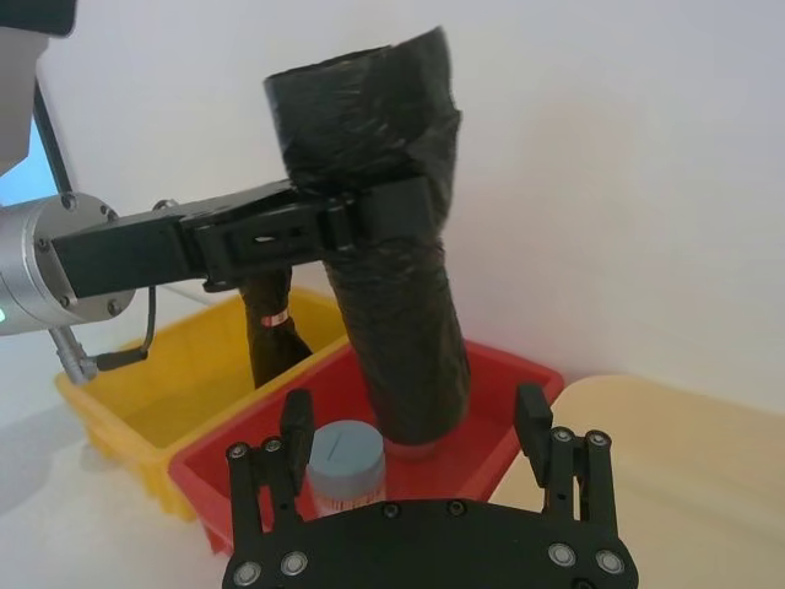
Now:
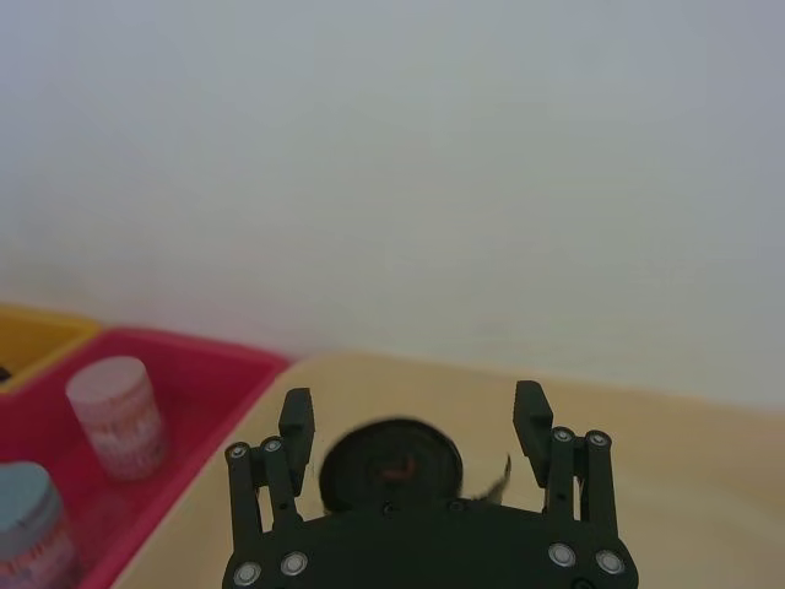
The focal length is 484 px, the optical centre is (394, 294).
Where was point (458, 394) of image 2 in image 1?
[754, 442]
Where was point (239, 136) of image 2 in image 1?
[559, 160]
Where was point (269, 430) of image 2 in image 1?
hidden
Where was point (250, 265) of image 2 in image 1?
[537, 280]
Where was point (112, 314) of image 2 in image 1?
hidden
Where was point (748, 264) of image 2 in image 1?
out of view
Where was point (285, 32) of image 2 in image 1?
[635, 64]
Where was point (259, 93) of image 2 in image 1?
[591, 121]
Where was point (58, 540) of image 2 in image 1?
[381, 493]
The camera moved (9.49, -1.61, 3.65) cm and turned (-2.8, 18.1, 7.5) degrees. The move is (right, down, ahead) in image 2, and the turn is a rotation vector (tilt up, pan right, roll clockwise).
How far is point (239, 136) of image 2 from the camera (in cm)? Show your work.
Same point in image 1: (559, 160)
Lens distortion: small
With the camera's turn undone = (559, 160) rotated by (2.8, -18.1, -7.5) degrees = (382, 131)
Disparity in x = 382 - 239 = 143 px
Pixels from centre = 382 - 394 = -12 px
Depth = (focal length × move right - pixels from centre × move ahead) / disparity = (484 × 9.49 - (-12) × 3.65) / 143 = (4593.16 - (-43.8)) / 143 = 4636.96 / 143 = 32.4 cm
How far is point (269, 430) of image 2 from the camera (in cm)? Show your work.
Same point in image 1: hidden, so can't triangulate
Estimated depth ≈ 31.9 cm
